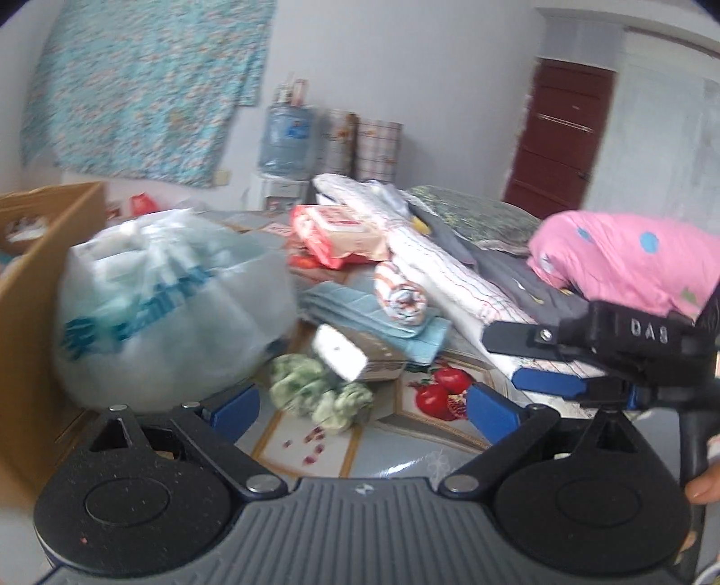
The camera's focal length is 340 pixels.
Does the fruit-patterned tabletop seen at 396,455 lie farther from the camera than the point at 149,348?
Yep
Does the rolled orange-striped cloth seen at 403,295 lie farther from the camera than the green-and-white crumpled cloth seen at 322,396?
Yep
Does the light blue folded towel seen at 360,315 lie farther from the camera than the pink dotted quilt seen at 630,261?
Nope
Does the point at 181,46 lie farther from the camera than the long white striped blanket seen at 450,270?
Yep
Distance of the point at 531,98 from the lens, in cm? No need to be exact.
About 220 cm
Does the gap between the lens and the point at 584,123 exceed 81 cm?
Yep
